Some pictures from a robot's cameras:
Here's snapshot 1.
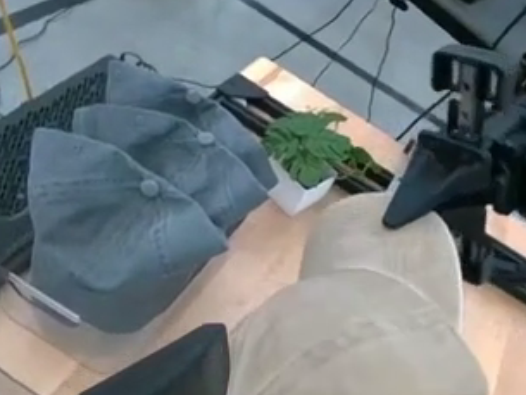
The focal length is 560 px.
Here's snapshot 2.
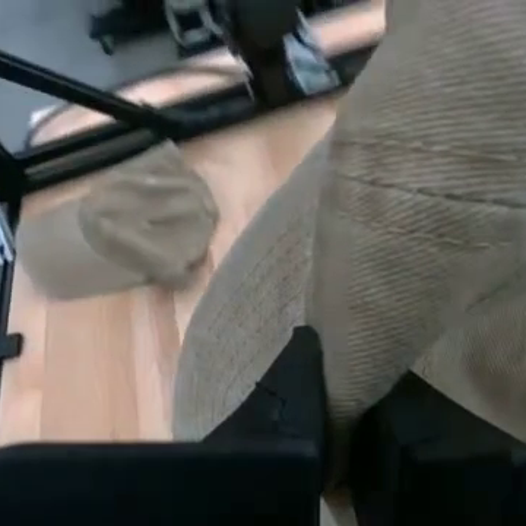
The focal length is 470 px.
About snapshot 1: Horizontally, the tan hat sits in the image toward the right.
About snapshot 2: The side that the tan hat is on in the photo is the left.
